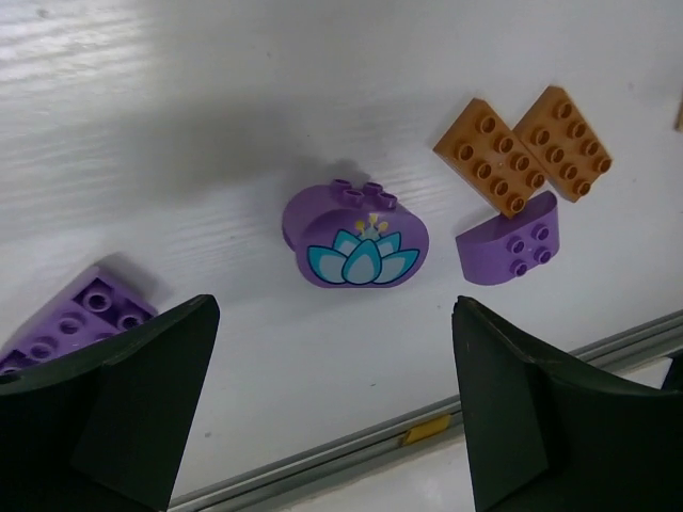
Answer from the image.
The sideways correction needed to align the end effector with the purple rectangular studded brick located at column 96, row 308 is 9 centimeters left.
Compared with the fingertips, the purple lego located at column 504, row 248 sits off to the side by 9 centimeters right.
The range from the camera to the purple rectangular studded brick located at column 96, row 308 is 17 centimeters.
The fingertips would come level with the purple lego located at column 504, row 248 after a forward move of 7 centimeters.
